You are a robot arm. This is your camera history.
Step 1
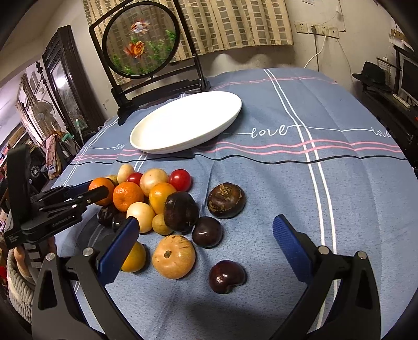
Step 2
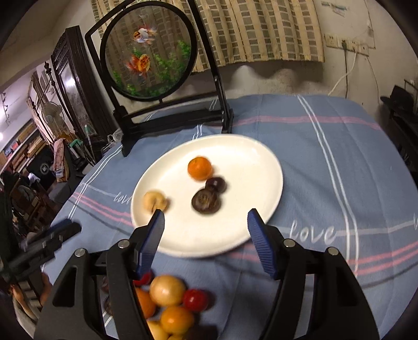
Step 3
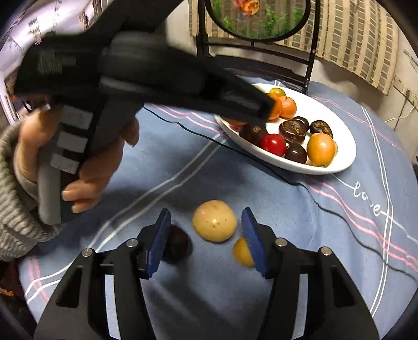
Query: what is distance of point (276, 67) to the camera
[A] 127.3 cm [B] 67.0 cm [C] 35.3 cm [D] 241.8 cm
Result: C
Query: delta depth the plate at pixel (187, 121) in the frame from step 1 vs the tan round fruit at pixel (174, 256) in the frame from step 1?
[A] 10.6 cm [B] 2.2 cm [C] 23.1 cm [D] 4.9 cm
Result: C
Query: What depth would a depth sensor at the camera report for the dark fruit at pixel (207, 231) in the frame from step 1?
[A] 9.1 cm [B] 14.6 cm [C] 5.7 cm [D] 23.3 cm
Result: B
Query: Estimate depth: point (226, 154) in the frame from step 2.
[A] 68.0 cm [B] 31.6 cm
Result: B
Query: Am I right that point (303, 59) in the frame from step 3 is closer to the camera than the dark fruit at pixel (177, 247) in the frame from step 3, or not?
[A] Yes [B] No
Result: B
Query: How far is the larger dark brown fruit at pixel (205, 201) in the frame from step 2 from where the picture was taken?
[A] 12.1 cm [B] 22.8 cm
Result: B
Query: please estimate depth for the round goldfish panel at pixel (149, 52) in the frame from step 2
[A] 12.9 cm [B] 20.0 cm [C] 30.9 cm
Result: C
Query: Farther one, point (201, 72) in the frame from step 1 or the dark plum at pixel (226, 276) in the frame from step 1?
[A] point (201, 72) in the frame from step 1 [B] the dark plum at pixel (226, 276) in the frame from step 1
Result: A
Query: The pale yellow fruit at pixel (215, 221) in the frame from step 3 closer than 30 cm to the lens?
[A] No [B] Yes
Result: B
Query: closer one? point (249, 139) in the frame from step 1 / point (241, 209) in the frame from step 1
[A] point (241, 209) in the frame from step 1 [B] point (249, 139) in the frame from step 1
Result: A
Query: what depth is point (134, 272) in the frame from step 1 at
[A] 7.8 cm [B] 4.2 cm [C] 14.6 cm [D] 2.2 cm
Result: C
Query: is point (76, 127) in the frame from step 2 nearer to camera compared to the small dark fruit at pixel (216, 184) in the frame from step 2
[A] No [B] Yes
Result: A
